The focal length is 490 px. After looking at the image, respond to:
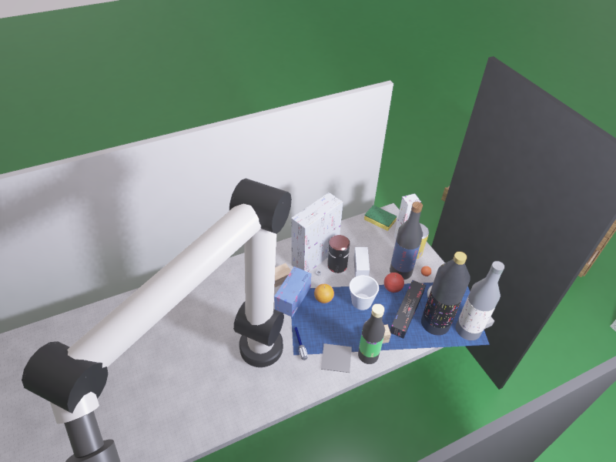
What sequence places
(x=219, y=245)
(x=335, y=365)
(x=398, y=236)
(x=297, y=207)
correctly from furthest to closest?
(x=297, y=207)
(x=398, y=236)
(x=335, y=365)
(x=219, y=245)

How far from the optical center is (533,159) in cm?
153.0

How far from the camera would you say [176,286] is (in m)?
0.949

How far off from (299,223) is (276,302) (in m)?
0.250

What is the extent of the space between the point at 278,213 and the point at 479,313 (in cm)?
67.6

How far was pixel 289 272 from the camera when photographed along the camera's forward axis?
1571 mm

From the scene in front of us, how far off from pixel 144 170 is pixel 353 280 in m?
0.702

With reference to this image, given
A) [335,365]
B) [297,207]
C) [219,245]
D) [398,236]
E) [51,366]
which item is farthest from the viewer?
[297,207]

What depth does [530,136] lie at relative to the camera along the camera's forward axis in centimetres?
151.3

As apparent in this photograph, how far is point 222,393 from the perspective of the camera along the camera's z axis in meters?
1.328

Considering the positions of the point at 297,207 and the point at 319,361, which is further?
the point at 297,207

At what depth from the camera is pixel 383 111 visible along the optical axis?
1.702m

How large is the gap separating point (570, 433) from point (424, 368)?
60.6 cm

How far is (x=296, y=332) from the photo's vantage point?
1.446 meters

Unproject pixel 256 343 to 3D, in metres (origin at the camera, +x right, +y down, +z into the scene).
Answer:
(-0.141, 0.307, 1.338)

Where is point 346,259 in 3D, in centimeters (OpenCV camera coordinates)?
(12.2, 9.3, 158.1)

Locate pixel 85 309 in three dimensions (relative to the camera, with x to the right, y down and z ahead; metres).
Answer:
(-0.681, 0.241, 1.503)

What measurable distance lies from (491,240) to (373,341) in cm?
77.6

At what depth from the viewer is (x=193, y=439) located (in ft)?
4.078

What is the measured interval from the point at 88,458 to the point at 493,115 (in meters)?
1.481

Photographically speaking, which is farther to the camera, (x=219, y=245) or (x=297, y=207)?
(x=297, y=207)

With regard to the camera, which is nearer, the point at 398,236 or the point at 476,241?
the point at 398,236

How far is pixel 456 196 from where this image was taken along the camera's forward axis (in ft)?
6.372
